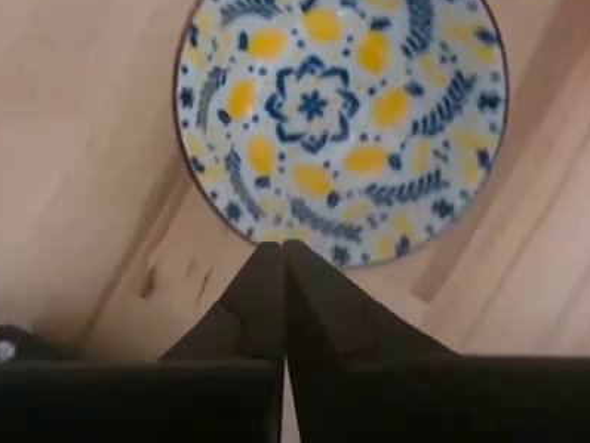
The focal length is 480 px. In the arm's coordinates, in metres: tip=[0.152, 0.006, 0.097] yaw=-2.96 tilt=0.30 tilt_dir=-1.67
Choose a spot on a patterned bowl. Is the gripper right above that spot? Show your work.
Patterned bowl: pixel (340, 88)
Spot straight below the gripper: (250, 218)
Offset right in the image ≈ 0.044 m
Offset up in the image ≈ 0.051 m
Image right, in the arm's axes = (cos(yaw), sin(yaw)) = (cos(-2.96), sin(-2.96)) = (-0.984, -0.181)
Image up, in the arm's axes = (-sin(yaw), cos(yaw)) = (0.181, -0.984)
Move = offset right * image right + offset up * image up = 0.044 * (-0.984, -0.181) + 0.051 * (0.181, -0.984) = (-0.034, -0.058) m
Goal = tip + move = (0.152, 0.006) + (-0.034, -0.058) = (0.118, -0.052) m
Distance to move = sqrt((-0.034)^2 + (-0.058)^2) = 0.067 m
Lined up (within 0.02 m)? 0.067 >= 0.02, so no
